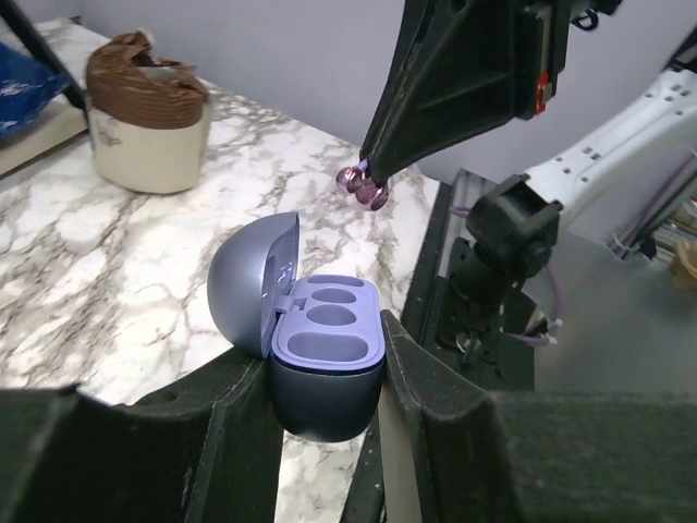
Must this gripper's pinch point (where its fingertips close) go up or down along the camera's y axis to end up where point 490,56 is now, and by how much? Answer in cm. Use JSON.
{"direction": "up", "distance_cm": 11.9}

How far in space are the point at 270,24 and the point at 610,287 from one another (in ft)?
2.19

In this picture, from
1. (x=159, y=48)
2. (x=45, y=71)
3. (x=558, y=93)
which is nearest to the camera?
(x=45, y=71)

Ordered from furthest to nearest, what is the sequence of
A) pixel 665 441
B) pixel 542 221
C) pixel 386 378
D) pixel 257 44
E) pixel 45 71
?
1. pixel 257 44
2. pixel 45 71
3. pixel 542 221
4. pixel 386 378
5. pixel 665 441

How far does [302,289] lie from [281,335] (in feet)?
0.09

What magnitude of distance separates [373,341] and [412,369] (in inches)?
0.63

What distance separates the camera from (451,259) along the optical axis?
0.56 metres

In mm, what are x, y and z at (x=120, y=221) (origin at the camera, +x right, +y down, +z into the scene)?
(-241, -47, 441)

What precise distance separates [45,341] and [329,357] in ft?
1.08

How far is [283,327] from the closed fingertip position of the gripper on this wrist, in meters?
0.05

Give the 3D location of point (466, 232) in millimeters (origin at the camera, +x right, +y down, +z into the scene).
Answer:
(169, -50, 625)

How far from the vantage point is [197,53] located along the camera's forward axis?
0.75 metres

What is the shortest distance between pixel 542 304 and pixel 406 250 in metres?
0.19

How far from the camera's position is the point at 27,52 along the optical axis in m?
0.49

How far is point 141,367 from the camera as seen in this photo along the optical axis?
33.8 cm

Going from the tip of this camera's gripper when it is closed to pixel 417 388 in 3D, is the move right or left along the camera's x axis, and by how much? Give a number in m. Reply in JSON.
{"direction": "right", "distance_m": 0.018}

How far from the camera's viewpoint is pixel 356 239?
537 mm

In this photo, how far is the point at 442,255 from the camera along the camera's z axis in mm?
567

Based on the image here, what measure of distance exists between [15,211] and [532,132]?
0.69 meters

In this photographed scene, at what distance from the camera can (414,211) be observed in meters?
0.62

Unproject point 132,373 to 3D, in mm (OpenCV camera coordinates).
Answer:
(-173, 84, 334)

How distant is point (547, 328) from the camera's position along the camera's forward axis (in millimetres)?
520

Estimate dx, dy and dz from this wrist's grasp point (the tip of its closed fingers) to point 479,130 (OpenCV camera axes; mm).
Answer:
(72, -88, 68)

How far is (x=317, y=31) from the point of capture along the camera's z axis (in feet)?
2.20

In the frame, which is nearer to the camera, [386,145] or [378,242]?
[386,145]

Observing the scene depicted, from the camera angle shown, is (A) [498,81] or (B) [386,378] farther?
(A) [498,81]
